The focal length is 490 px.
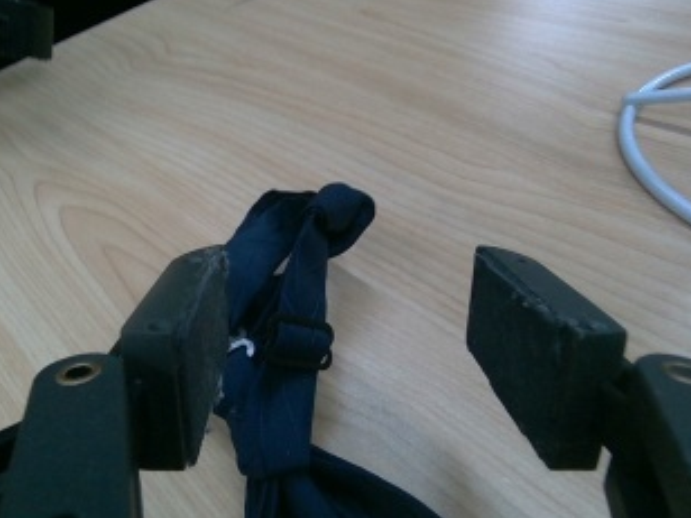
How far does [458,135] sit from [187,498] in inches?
6.97

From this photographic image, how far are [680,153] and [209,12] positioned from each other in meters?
0.303

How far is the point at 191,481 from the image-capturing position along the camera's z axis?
129 millimetres

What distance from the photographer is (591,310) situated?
78 mm

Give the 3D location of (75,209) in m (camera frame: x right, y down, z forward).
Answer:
(-0.121, -0.022, 0.209)

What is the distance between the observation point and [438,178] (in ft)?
0.664

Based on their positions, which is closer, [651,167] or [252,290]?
[252,290]

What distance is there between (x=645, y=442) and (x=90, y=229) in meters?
0.203

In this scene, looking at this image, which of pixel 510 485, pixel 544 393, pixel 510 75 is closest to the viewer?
pixel 544 393

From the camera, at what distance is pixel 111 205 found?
0.687 ft

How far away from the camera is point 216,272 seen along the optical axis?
93 millimetres

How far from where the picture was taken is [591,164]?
20.0 centimetres

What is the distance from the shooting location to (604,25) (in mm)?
273

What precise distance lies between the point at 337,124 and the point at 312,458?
16.2cm

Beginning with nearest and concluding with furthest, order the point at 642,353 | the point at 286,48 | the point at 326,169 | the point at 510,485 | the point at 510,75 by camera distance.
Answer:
the point at 510,485
the point at 642,353
the point at 326,169
the point at 510,75
the point at 286,48

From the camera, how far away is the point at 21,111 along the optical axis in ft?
0.906

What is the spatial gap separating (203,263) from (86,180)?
167mm

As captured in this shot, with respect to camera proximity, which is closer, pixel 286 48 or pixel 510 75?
pixel 510 75

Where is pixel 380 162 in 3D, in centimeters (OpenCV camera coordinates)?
(1.5, -4.2, 21.2)

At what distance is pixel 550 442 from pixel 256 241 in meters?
0.101

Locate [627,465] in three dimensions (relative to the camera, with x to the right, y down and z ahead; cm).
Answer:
(3.9, 2.9, 7.1)

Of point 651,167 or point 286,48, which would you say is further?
point 286,48

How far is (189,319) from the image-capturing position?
73 millimetres
